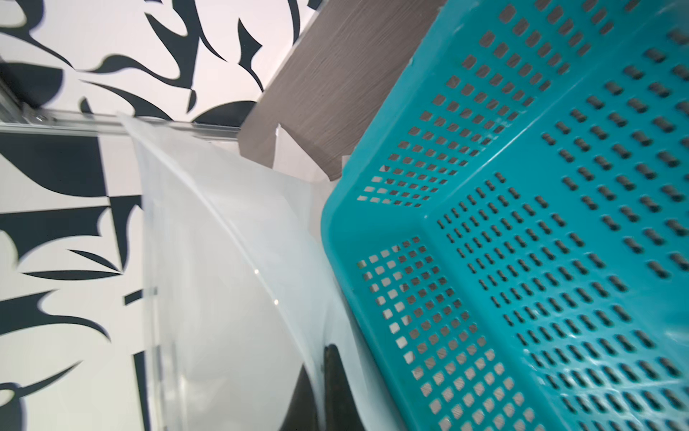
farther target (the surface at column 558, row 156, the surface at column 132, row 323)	The surface at column 132, row 323
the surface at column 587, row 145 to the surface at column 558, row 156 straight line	14mm
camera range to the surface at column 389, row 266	216mm
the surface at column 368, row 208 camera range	208mm
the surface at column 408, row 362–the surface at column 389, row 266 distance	70mm
